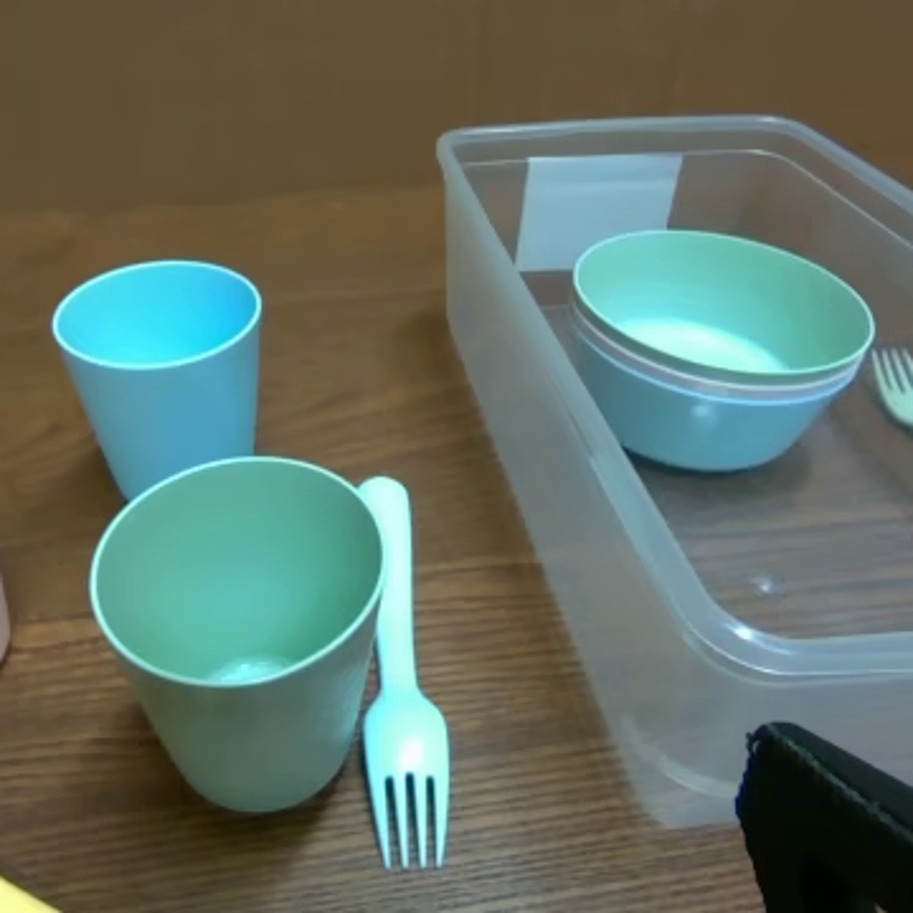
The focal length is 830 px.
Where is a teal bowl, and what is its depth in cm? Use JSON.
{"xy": [706, 300], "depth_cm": 39.8}
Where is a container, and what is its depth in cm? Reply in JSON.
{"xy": [802, 592], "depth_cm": 30.6}
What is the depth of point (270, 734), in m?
0.201
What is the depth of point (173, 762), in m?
0.235
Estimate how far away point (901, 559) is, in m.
0.318
